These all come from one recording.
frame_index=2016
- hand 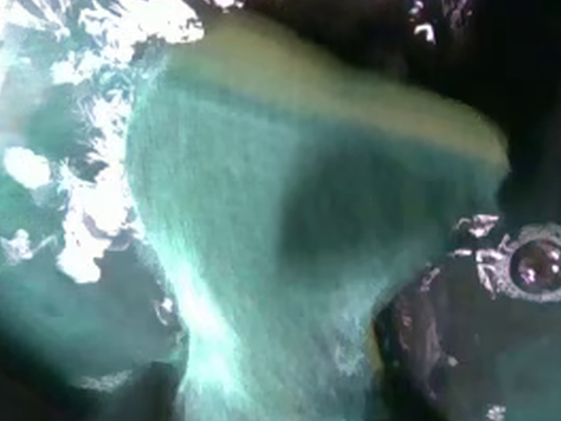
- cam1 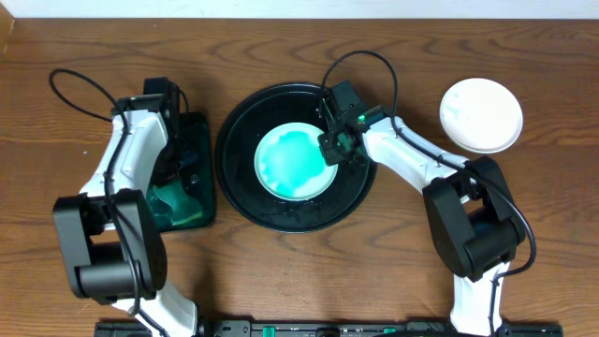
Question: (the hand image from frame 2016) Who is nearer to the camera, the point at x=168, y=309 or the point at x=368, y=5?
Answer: The point at x=368, y=5

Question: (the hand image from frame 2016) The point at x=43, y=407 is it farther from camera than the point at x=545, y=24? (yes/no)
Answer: Yes

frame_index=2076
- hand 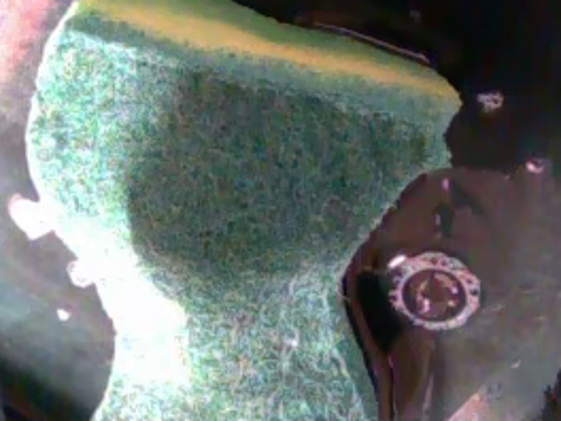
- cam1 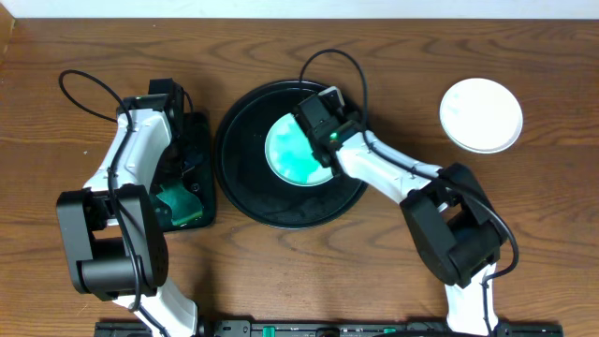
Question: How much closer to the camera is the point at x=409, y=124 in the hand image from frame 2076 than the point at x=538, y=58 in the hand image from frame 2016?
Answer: 2.6 cm

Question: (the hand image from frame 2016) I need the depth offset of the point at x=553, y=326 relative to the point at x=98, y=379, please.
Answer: -3.9 cm

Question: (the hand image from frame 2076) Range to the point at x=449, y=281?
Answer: 14.3 cm

